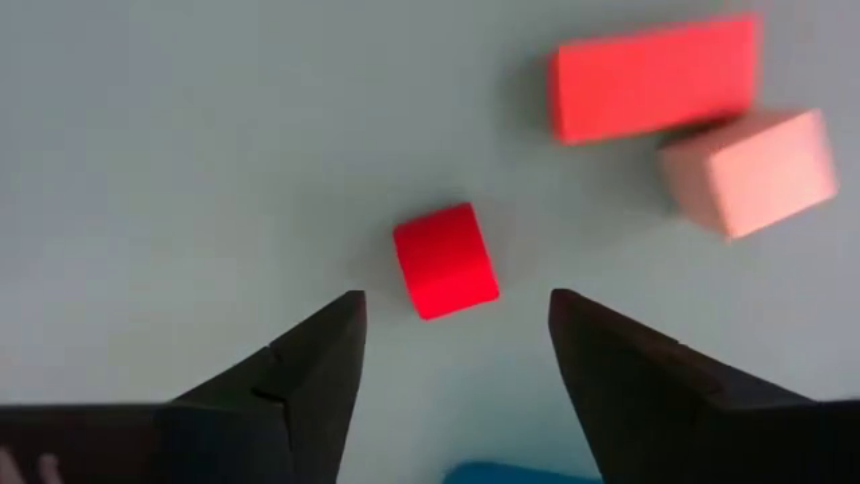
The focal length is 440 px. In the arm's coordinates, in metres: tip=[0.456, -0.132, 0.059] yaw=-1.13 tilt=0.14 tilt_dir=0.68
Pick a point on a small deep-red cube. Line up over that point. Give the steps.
Small deep-red cube: at (446, 262)
Where the gripper would land: (463, 269)
Offset right in the picture ≈ -0.006 m
Offset up in the picture ≈ 0.002 m
Picture right, in the arm's axes = (cos(yaw), sin(yaw)) = (cos(-1.13), sin(-1.13)) = (0.427, -0.904)
Picture up, in the arm's axes = (-sin(yaw), cos(yaw)) = (0.904, 0.427)
Move = offset right · picture right + offset up · picture up = -0.006 · (0.427, -0.904) + 0.002 · (0.904, 0.427) = (-0.001, 0.006) m
New position = tip + move = (0.456, -0.132) + (-0.001, 0.006) = (0.455, -0.126) m
Length of the move = √((-0.001)² + 0.006²) = 0.006 m
Lined up already (within 0.02 m)? 0.006 < 0.02, so yes
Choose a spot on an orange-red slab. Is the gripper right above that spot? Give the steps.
Orange-red slab: at (656, 77)
Where the gripper would land: (463, 269)
Offset right in the picture ≈ 0.059 m
Offset up in the picture ≈ 0.063 m
Picture right, in the arm's axes = (cos(yaw), sin(yaw)) = (cos(-1.13), sin(-1.13)) = (0.427, -0.904)
Picture up, in the arm's axes = (-sin(yaw), cos(yaw)) = (0.904, 0.427)
Move = offset right · picture right + offset up · picture up = 0.059 · (0.427, -0.904) + 0.063 · (0.904, 0.427) = (0.082, -0.026) m
New position = tip + move = (0.456, -0.132) + (0.082, -0.026) = (0.538, -0.158) m
Length of the move = √(0.082² + (-0.026)²) = 0.086 m
Lined up (within 0.02 m)? 0.086 ≥ 0.02, so no
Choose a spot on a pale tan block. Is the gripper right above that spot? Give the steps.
Pale tan block: at (749, 170)
Where the gripper would land: (463, 269)
Offset right in the picture ≈ 0.085 m
Offset up in the picture ≈ 0.034 m
Picture right, in the arm's axes = (cos(yaw), sin(yaw)) = (cos(-1.13), sin(-1.13)) = (0.427, -0.904)
Picture up, in the arm's axes = (-sin(yaw), cos(yaw)) = (0.904, 0.427)
Move = offset right · picture right + offset up · picture up = 0.085 · (0.427, -0.904) + 0.034 · (0.904, 0.427) = (0.067, -0.062) m
New position = tip + move = (0.456, -0.132) + (0.067, -0.062) = (0.523, -0.194) m
Length of the move = √(0.067² + (-0.062)²) = 0.091 m
Lined up (within 0.02 m)? 0.091 ≥ 0.02, so no
